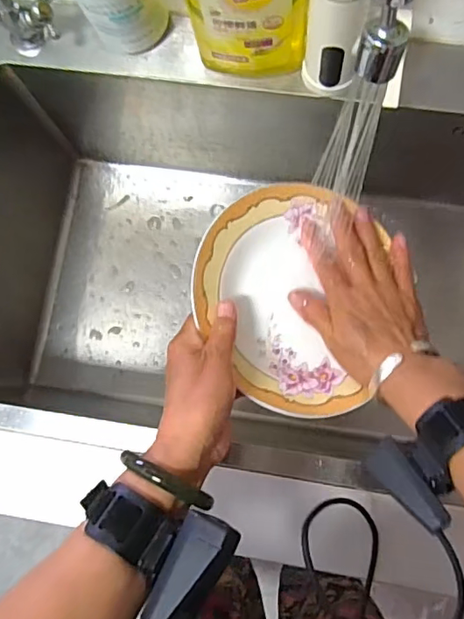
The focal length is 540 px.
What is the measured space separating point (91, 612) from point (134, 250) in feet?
1.714

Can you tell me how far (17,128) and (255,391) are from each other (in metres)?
0.488

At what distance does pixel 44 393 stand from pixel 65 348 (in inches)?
2.55

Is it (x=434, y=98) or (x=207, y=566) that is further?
(x=434, y=98)

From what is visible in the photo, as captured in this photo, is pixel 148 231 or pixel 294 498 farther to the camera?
pixel 148 231

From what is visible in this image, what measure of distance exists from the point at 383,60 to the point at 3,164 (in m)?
0.550

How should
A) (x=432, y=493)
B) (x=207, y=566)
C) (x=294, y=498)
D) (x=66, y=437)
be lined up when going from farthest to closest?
(x=66, y=437), (x=294, y=498), (x=432, y=493), (x=207, y=566)

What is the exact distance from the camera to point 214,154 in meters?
0.725

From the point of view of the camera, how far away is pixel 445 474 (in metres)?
0.369

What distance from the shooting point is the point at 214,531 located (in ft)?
1.092

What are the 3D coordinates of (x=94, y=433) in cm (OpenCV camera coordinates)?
(-14.0, 12.8, 56.1)

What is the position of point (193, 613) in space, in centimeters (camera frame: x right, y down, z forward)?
(-2.3, 18.2, 32.5)

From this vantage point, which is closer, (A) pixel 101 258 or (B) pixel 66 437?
(B) pixel 66 437

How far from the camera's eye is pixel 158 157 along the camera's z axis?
2.557 ft

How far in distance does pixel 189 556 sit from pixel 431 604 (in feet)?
3.669

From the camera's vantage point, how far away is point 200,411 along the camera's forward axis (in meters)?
0.373

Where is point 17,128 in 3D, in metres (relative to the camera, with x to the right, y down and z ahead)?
(-0.267, -0.227, 0.692)

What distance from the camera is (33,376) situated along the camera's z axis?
0.734m

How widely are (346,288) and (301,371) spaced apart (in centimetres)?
7.9

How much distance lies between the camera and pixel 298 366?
1.500 ft

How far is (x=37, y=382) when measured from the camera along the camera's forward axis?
73.4 centimetres

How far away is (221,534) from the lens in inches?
13.10

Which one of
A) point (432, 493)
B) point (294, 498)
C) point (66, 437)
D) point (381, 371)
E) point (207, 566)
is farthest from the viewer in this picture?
point (66, 437)
